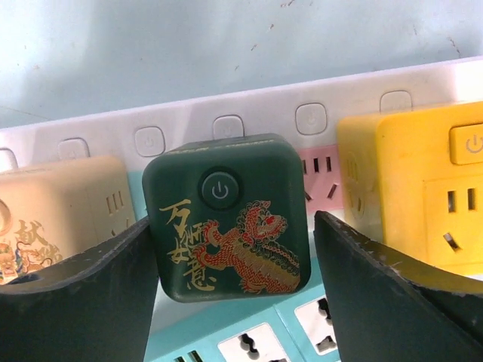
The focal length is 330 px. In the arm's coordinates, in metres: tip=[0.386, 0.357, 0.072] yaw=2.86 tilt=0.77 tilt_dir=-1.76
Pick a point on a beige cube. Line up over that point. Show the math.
Beige cube: pixel (16, 219)
Where the gripper would land: (239, 219)
Error right in the image ~ -0.077 m
Error up in the image ~ 0.008 m
Image right, in the arm's axes = (cos(yaw), sin(yaw)) = (cos(2.86), sin(2.86)) = (-0.961, 0.278)
Image up, in the arm's axes = (-sin(yaw), cos(yaw)) = (-0.278, -0.961)
Move = error right * image right + error up * image up = -0.077 * (-0.961, 0.278) + 0.008 * (-0.278, -0.961) = (0.072, -0.029) m
Goal = tip + move = (0.386, 0.357) + (0.072, -0.029) = (0.458, 0.328) m
Length of the move = sqrt(0.072**2 + (-0.029)**2) = 0.078 m
Lined up before moving (within 0.02 m)? 0.078 >= 0.02, so no
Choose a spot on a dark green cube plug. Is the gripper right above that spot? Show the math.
Dark green cube plug: pixel (223, 185)
Where the gripper would land: (239, 219)
Error right in the image ~ -0.002 m
Error up in the image ~ 0.020 m
Image right, in the arm's axes = (cos(yaw), sin(yaw)) = (cos(2.86), sin(2.86)) = (-0.961, 0.278)
Image up, in the arm's axes = (-sin(yaw), cos(yaw)) = (-0.278, -0.961)
Move = error right * image right + error up * image up = -0.002 * (-0.961, 0.278) + 0.020 * (-0.278, -0.961) = (-0.004, -0.020) m
Goal = tip + move = (0.386, 0.357) + (-0.004, -0.020) = (0.382, 0.337) m
Length of the move = sqrt((-0.004)**2 + (-0.020)**2) = 0.02040 m
Lined up (within 0.02 m)? 0.02040 >= 0.02, so no
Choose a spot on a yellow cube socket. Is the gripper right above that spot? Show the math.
Yellow cube socket: pixel (450, 167)
Where the gripper would land: (239, 219)
Error right in the image ~ 0.071 m
Error up in the image ~ 0.027 m
Image right, in the arm's axes = (cos(yaw), sin(yaw)) = (cos(2.86), sin(2.86)) = (-0.961, 0.278)
Image up, in the arm's axes = (-sin(yaw), cos(yaw)) = (-0.278, -0.961)
Move = error right * image right + error up * image up = 0.071 * (-0.961, 0.278) + 0.027 * (-0.278, -0.961) = (-0.076, -0.006) m
Goal = tip + move = (0.386, 0.357) + (-0.076, -0.006) = (0.310, 0.351) m
Length of the move = sqrt((-0.076)**2 + (-0.006)**2) = 0.076 m
Lined up (within 0.02 m)? 0.076 >= 0.02, so no
